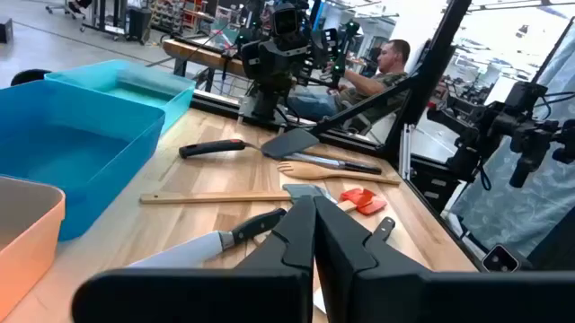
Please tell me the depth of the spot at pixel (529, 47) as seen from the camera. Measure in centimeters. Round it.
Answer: about 317 centimeters
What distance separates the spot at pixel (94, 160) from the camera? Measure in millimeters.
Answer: about 411 millimeters
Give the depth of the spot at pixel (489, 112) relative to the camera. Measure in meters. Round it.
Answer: about 0.78 meters
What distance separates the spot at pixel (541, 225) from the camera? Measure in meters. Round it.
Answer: about 2.02 meters
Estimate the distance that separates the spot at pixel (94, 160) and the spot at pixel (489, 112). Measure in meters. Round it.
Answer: about 0.90 meters
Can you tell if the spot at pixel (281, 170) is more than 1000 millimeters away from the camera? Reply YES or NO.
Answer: NO
